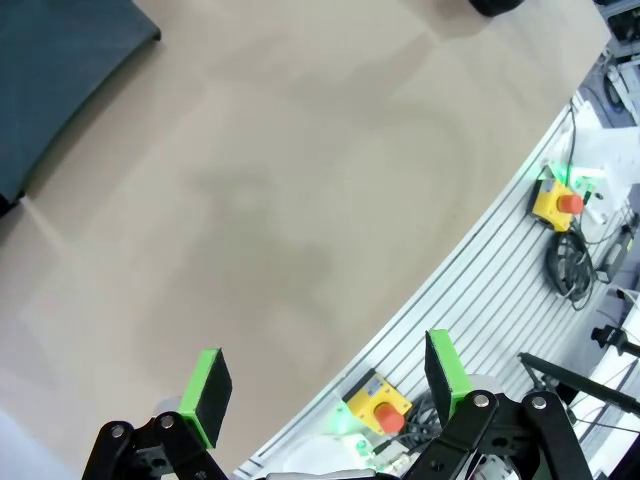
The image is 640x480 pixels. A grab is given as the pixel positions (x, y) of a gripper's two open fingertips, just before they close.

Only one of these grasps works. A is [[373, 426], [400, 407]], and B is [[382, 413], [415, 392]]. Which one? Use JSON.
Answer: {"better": "A", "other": "finger_hits_object"}

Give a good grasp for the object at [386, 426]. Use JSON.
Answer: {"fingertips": [[364, 425], [406, 402]]}

